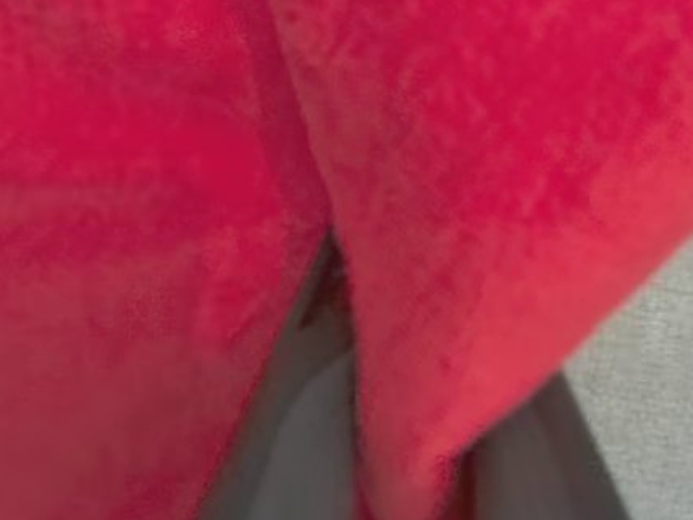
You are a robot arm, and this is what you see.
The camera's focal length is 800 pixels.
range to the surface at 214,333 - 16.2 cm.
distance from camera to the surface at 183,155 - 15.6 cm.
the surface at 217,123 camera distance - 15.3 cm.
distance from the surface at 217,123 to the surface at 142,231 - 2.6 cm.
